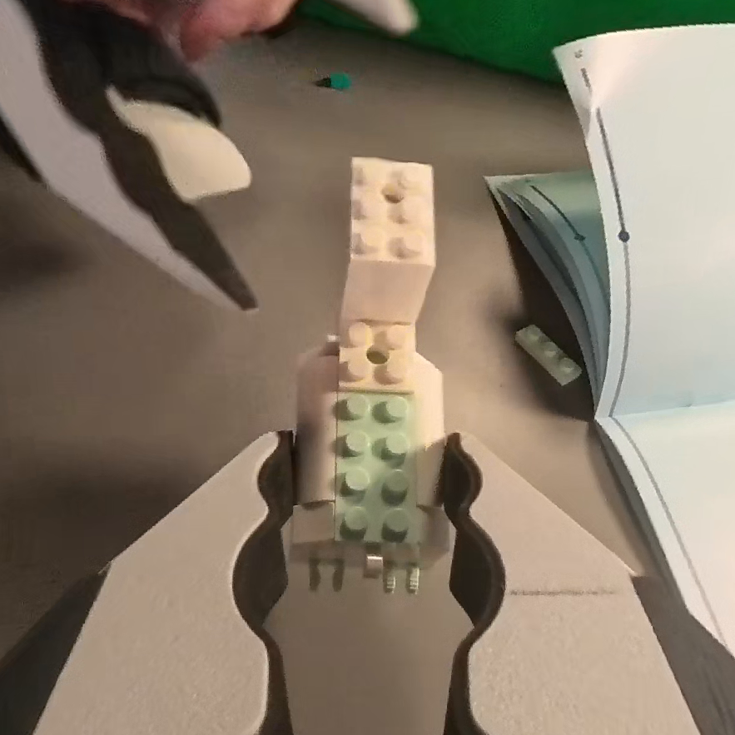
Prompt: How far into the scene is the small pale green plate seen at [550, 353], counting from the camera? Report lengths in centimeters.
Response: 22.2 cm

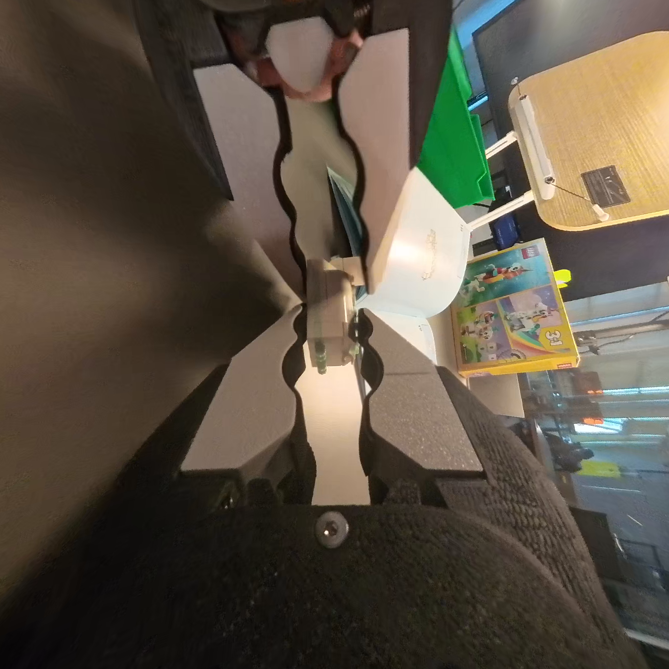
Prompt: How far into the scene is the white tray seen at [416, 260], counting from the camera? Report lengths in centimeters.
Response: 23.6 cm

